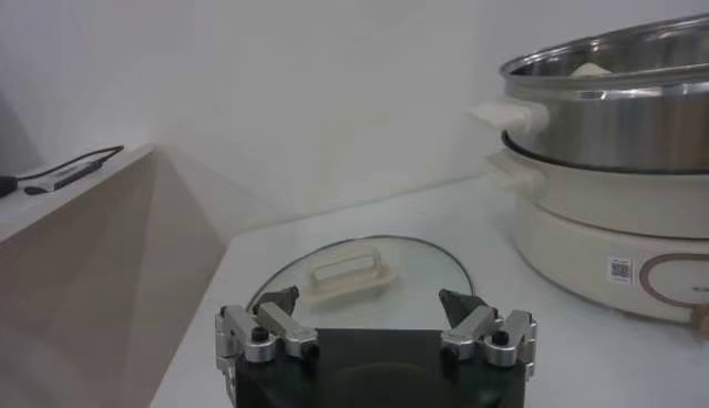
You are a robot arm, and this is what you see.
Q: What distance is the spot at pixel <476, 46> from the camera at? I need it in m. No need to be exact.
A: 0.58
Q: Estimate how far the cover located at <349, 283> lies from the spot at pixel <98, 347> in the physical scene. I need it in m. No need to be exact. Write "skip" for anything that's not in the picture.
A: 0.69
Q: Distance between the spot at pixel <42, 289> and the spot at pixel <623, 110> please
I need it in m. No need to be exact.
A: 0.96
